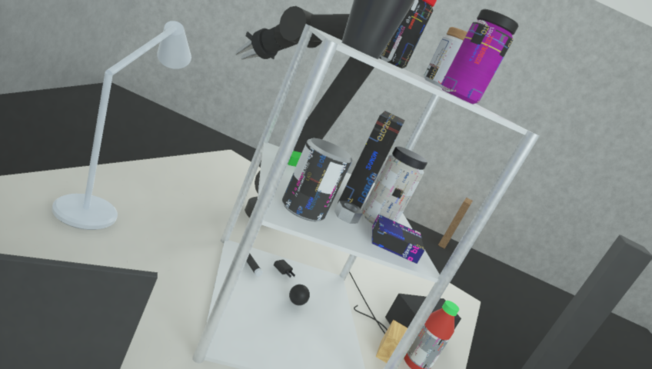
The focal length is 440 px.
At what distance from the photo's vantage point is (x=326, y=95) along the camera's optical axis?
1057mm

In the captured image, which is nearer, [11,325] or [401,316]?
[11,325]

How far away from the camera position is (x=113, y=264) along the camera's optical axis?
0.801 meters

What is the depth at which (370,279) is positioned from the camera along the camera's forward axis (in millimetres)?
1156

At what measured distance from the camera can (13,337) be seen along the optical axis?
479 millimetres

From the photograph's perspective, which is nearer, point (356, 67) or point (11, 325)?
point (11, 325)

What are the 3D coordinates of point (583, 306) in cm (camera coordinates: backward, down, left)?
(-233.4, 64.1, -135.2)

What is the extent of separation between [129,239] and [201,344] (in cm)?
32.5

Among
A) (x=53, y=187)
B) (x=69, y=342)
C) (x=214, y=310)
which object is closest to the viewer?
(x=69, y=342)

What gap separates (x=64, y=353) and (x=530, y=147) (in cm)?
63.6

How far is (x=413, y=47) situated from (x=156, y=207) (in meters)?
0.671

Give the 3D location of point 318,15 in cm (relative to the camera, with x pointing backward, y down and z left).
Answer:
(-104.6, -39.8, 1.7)

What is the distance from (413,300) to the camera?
0.996 meters

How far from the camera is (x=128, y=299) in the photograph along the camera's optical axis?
49.3cm

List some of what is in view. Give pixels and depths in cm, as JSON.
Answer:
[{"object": "block", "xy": [390, 340], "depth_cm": 85.9}, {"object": "ball", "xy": [299, 294], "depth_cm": 88.7}, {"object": "marker", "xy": [254, 266], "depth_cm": 94.6}, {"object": "can", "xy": [316, 180], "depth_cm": 64.5}]

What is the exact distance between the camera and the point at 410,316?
3.118 feet

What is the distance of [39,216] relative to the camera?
0.834 meters

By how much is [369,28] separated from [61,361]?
0.589 metres
